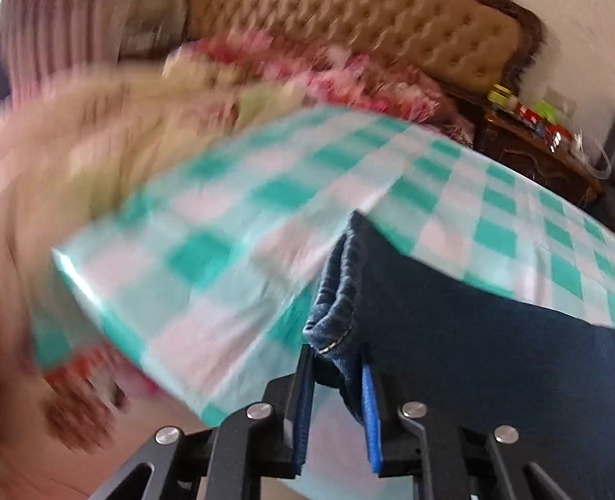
What's the straight distance from point (398, 37) over to point (159, 382)?
[A] 160 cm
[B] 306 cm
-> [A] 160 cm
Estimate the distance that separates point (184, 76) and point (436, 62).
[A] 188 cm
[B] 115 cm
-> [B] 115 cm
In terms of distance to the camera, which is greater: point (184, 76) or point (469, 87)?
[A] point (184, 76)
[B] point (469, 87)
-> [B] point (469, 87)
